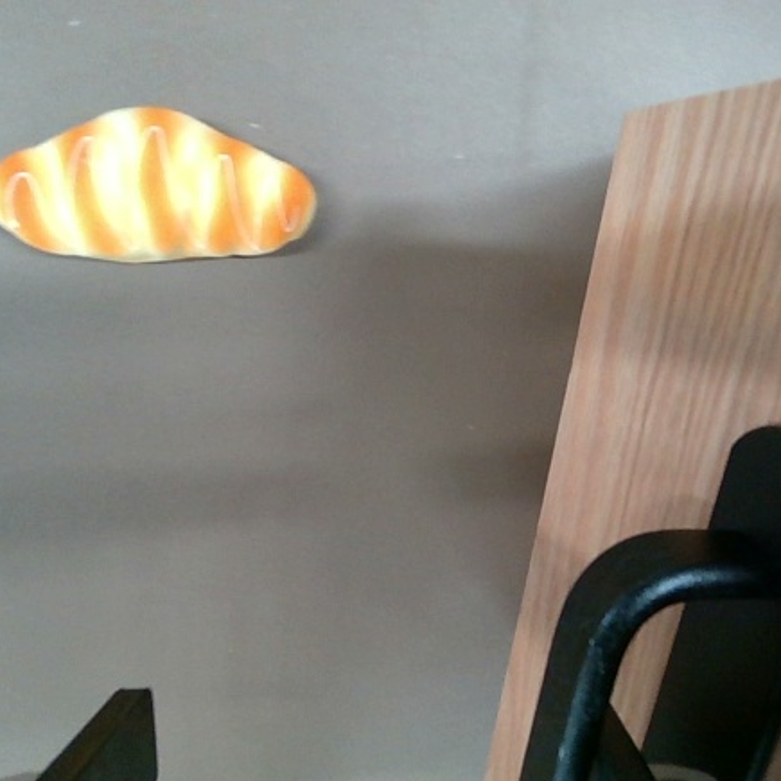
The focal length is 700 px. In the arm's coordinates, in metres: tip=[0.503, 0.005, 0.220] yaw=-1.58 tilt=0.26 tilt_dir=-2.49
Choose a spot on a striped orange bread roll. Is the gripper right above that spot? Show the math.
Striped orange bread roll: pixel (142, 184)
Going straight down, the gripper lands at: (312, 393)
Gap right in the image ≈ -0.065 m
Gap up in the image ≈ 0.104 m
Image right, in the arm's axes = (cos(yaw), sin(yaw)) = (cos(-1.58), sin(-1.58)) = (-0.009, -1.000)
Image up, in the arm's axes = (-sin(yaw), cos(yaw)) = (1.000, -0.009)
Move = gap right × image right + gap up × image up = -0.065 × (-0.009, -1.000) + 0.104 × (1.000, -0.009) = (0.105, 0.064) m
New position = tip + move = (0.503, 0.005) + (0.105, 0.064) = (0.608, 0.069) m
Length of the move = √(0.105² + 0.064²) = 0.123 m
Lined up (within 0.02 m)? 0.123 ≥ 0.02, so no
